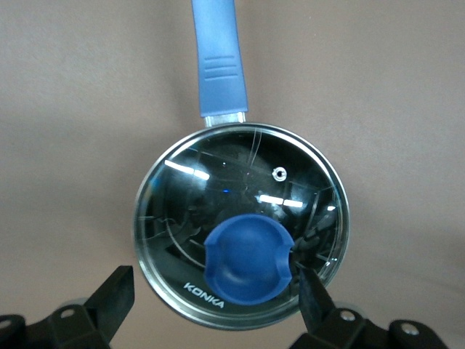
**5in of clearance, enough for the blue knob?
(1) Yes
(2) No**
1

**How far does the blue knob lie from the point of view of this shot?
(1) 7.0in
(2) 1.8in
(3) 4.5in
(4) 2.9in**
1

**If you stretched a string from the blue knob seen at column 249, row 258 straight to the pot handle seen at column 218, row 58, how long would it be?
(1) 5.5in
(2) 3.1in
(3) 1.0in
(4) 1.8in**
1

